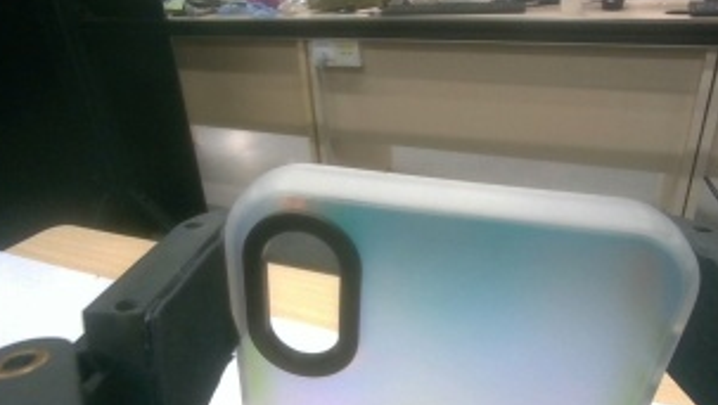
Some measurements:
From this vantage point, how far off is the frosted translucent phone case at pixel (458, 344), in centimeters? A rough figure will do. 8 cm
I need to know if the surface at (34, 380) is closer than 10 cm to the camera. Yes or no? yes
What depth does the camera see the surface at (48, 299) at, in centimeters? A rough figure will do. 50 cm
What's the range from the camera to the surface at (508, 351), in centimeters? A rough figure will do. 8 cm
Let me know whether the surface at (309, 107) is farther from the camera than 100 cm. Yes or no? yes
